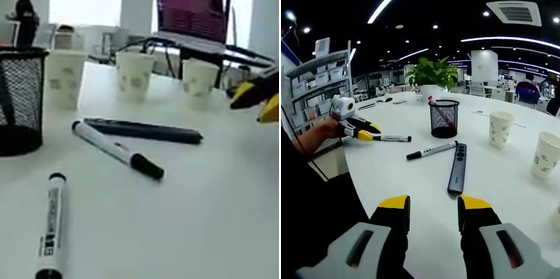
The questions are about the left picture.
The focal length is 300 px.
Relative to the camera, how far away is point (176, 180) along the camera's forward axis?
0.275 meters

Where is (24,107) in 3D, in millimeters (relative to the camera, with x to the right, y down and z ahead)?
(-104, -30, 254)

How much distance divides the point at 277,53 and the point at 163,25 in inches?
149.82

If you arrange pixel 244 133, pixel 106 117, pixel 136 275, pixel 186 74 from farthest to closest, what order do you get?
pixel 186 74 > pixel 244 133 > pixel 106 117 > pixel 136 275

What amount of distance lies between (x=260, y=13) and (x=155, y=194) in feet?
15.147

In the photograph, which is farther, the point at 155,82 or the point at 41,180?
the point at 155,82

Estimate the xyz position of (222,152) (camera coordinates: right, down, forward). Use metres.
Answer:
(0.107, 0.015, 0.368)

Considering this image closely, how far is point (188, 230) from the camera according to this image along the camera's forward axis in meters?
0.204

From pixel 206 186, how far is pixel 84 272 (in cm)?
16.0

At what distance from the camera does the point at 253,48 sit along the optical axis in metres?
4.154

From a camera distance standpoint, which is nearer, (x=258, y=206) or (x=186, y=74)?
(x=258, y=206)

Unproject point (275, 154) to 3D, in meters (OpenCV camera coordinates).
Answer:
(0.206, 0.018, 0.406)

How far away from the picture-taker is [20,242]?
6.26 inches

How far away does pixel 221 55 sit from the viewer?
0.787 metres

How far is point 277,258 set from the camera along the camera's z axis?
18.8 cm

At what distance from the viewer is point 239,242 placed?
0.662 ft

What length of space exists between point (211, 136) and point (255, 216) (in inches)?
7.83

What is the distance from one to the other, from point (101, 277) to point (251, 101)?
1.071ft

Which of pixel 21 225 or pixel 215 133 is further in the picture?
pixel 215 133

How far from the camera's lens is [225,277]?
165 mm

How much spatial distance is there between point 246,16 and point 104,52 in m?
2.400

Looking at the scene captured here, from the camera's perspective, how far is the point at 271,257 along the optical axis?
0.622 ft

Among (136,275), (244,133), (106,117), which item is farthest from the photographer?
(244,133)
